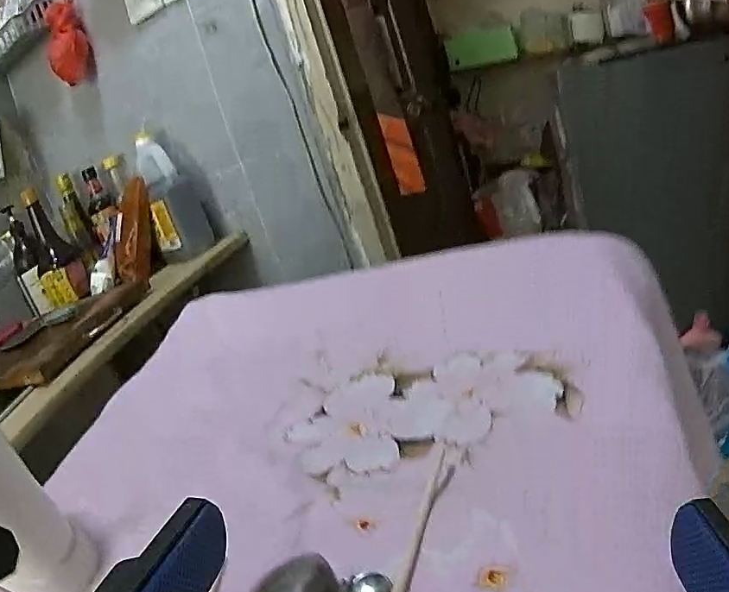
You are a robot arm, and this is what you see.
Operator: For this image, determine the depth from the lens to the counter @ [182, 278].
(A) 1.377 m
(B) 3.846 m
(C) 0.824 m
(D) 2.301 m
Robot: C
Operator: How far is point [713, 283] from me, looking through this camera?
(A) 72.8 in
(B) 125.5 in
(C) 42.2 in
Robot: C
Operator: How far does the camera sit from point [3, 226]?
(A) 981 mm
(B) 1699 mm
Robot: A
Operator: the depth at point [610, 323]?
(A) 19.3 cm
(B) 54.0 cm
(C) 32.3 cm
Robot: C
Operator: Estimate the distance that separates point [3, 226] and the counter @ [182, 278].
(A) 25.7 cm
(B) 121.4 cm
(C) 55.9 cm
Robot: C
